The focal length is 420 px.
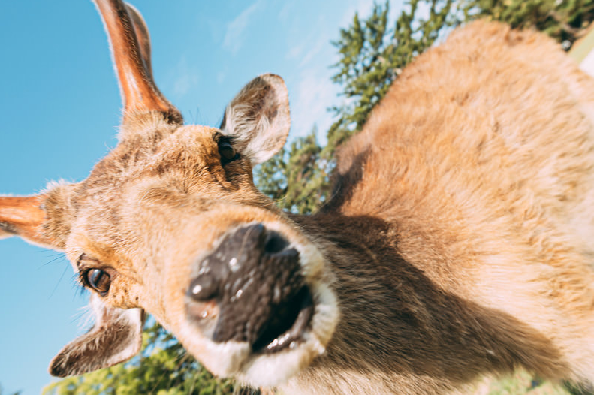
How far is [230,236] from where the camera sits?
1.54 m

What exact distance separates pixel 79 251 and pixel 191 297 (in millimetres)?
1102

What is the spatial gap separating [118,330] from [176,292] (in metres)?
1.50

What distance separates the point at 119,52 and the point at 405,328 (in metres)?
2.63

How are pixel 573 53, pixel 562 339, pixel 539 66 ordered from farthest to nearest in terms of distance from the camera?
pixel 573 53
pixel 539 66
pixel 562 339

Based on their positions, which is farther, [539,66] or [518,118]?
[539,66]

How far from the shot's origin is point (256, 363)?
1.47 m

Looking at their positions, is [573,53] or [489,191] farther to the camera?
[573,53]

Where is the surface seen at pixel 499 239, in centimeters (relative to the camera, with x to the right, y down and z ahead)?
(125, 27, 259)

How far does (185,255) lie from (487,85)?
3.40m

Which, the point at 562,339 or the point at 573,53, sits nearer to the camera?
the point at 562,339

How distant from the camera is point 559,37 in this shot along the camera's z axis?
22.3m

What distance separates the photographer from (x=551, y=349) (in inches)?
92.2

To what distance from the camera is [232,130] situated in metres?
2.81

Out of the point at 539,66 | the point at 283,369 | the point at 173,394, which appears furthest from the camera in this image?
the point at 173,394

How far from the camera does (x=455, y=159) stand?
3.10 metres

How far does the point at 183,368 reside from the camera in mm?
13104

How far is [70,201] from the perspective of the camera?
2513 mm

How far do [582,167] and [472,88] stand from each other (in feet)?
3.82

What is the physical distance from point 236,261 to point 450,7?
25.1m

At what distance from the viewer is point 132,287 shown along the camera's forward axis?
2.25 m

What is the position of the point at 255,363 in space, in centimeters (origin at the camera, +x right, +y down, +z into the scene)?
(-15, 60, 147)

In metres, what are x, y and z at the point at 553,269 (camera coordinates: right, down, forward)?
(1.55, 0.44, 2.53)
